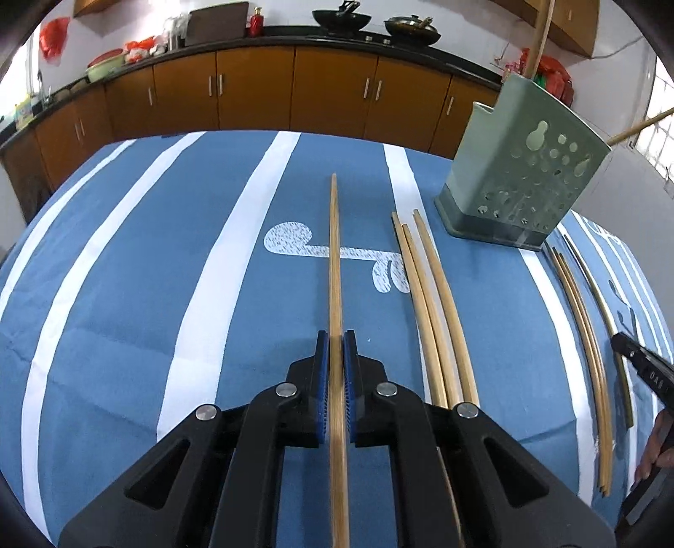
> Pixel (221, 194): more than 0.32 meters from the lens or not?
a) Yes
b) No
b)
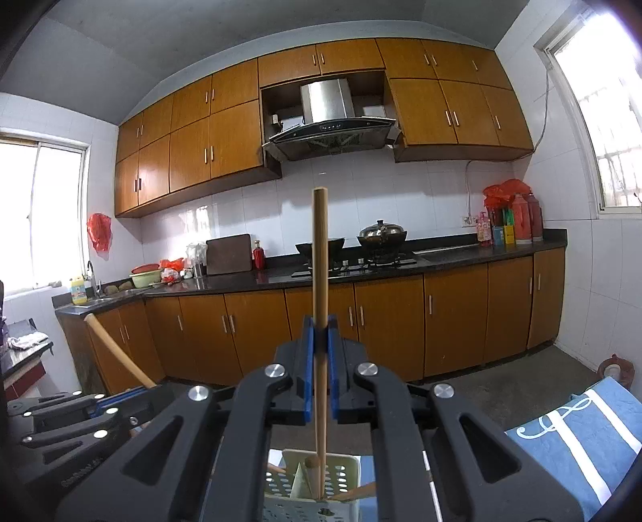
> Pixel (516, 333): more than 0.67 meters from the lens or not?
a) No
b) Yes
b)
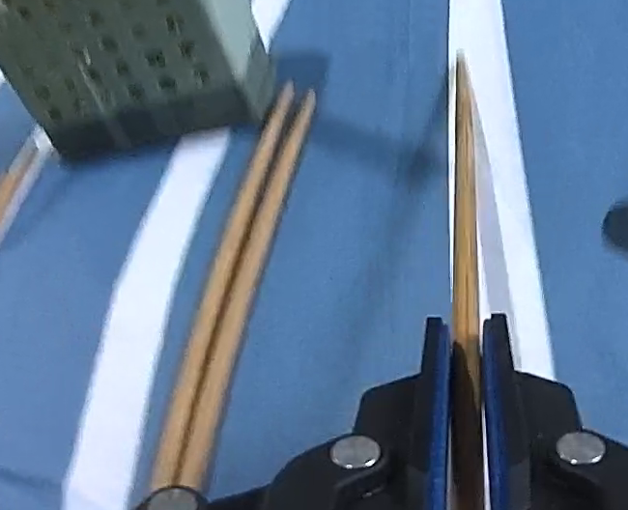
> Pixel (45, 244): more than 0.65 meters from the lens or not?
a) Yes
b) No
b)
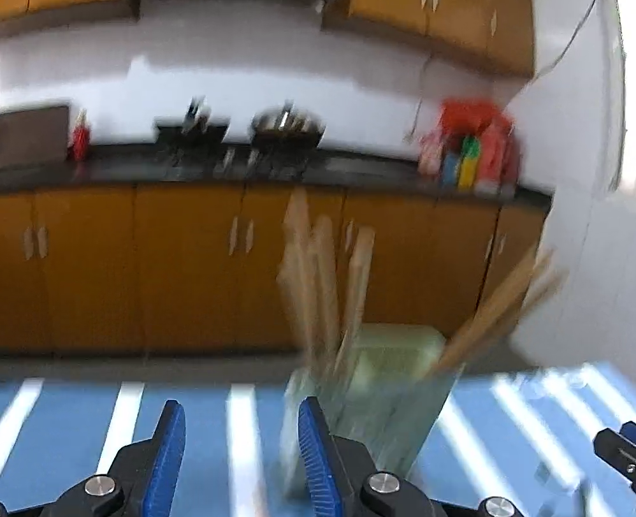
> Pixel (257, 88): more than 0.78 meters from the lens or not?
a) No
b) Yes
b)
